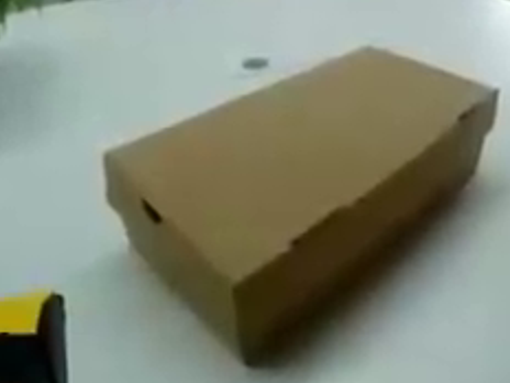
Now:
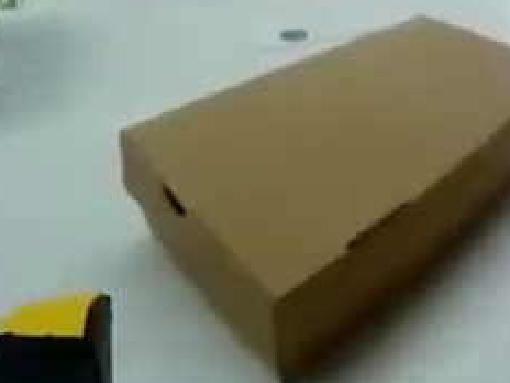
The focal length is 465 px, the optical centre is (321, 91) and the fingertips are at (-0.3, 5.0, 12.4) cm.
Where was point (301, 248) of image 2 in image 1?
[258, 246]
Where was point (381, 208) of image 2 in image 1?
[322, 212]
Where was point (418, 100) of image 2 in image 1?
[359, 123]
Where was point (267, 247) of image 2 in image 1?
[231, 247]
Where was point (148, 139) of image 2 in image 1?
[128, 160]
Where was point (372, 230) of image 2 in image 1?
[314, 230]
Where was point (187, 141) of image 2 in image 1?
[163, 162]
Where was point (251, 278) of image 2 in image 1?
[219, 275]
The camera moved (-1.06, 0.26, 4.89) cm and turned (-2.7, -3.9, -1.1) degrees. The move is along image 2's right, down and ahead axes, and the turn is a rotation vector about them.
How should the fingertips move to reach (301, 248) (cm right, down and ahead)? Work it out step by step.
Match in image 1: (258, 246)
Lens distortion: small
Without the rotation = (258, 246) rotated by (2.7, 3.9, 1.1) degrees = (288, 220)
Shift in y = 220 - 248 = -28 px
Pixels from centre = 220 - 91 = 129 px
Depth = (focal length * move down - pixels from centre * move ahead) / shift = (465 * 0.26 - 129 * 4.89) / (-28) = (120.9 - 630.81) / (-28) = -509.91 / (-28) = 18.2 cm
Right of the camera: about -0.8 cm
Down from the camera: about 6.4 cm
From the fingertips = (right, down, depth) - fingertips = (-0.8, 6.4, 18.2) - (-0.3, 5.0, 12.4) = (-0.5, 1.4, 5.8) cm
Between the fingers? no
